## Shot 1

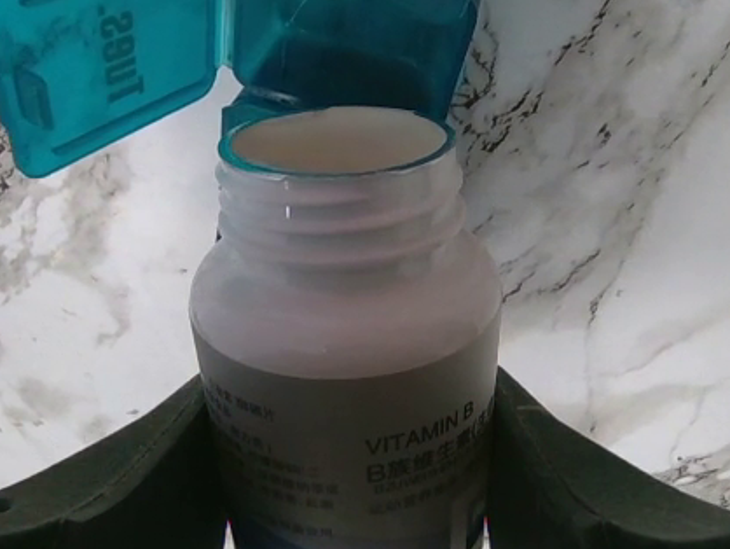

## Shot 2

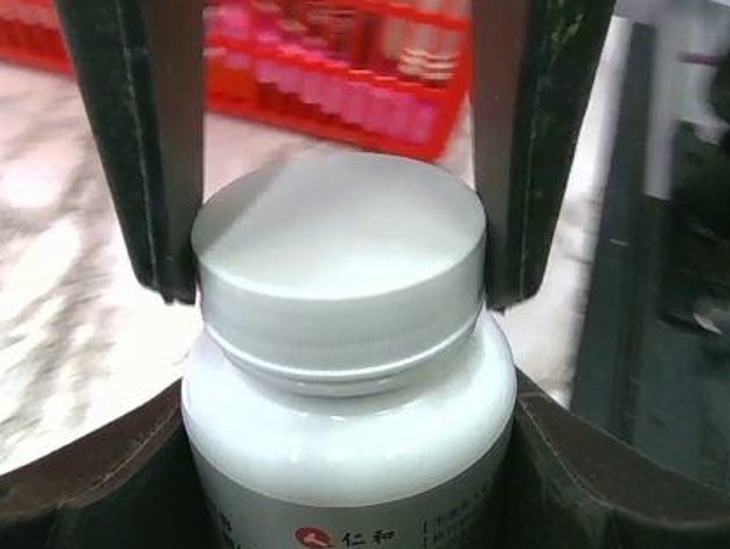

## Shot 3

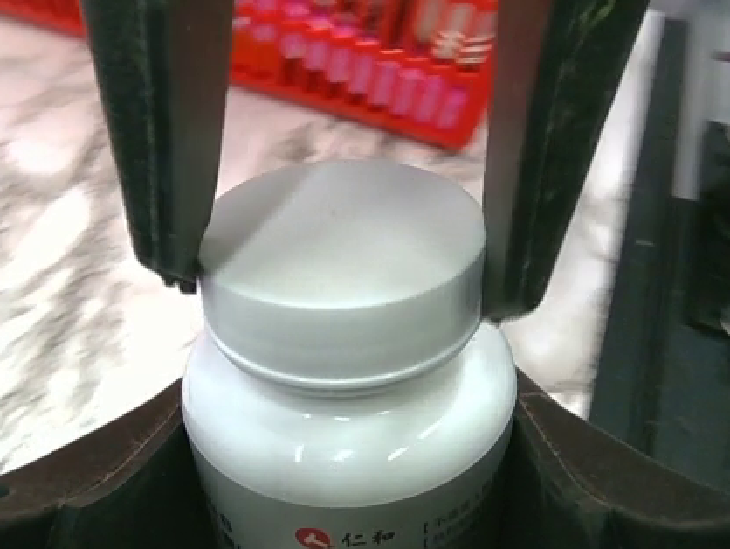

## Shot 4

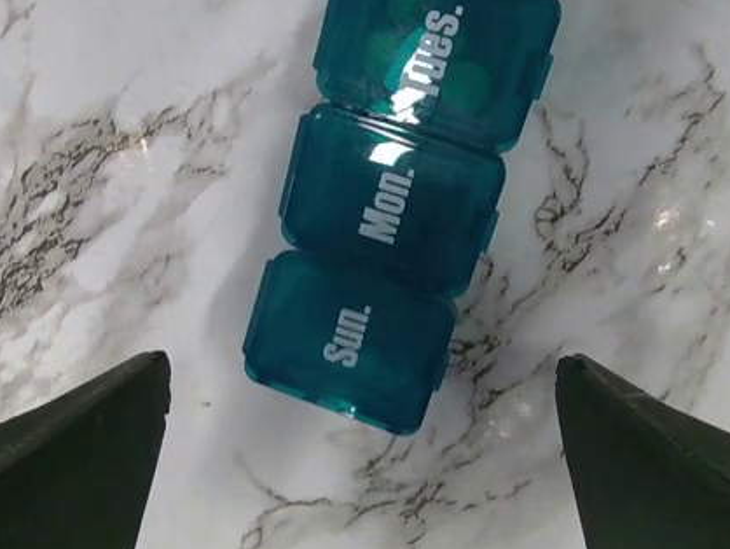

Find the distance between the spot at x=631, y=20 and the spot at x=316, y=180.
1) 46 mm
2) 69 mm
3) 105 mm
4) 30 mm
2) 69 mm
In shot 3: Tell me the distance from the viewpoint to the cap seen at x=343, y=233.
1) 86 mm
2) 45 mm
1) 86 mm
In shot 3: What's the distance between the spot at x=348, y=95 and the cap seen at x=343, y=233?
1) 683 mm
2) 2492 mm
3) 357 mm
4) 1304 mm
3) 357 mm
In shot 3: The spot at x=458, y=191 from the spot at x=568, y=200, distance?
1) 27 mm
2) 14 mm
1) 27 mm
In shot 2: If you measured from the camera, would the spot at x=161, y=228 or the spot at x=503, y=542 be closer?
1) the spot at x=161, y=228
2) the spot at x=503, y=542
1) the spot at x=161, y=228
